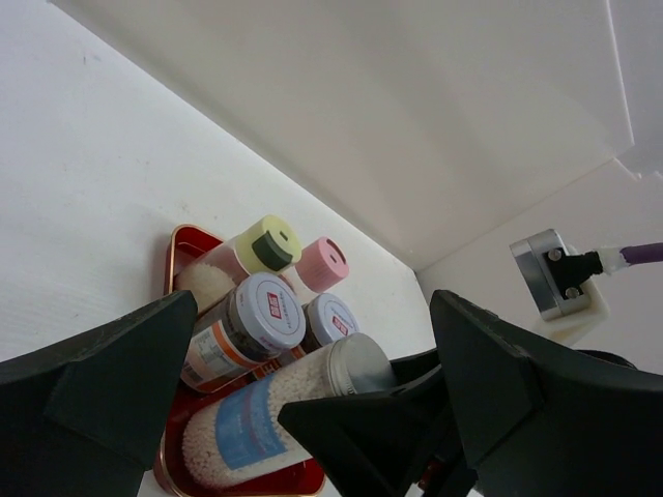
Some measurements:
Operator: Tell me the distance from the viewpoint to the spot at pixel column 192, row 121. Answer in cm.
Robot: about 54.7cm
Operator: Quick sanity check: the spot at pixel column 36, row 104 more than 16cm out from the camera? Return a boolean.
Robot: true
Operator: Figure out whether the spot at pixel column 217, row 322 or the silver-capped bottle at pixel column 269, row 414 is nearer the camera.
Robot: the silver-capped bottle at pixel column 269, row 414
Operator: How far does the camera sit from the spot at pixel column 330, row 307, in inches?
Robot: about 14.2in
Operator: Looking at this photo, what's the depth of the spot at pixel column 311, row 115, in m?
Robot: about 0.649m
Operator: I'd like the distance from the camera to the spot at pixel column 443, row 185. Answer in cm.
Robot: about 83.0cm
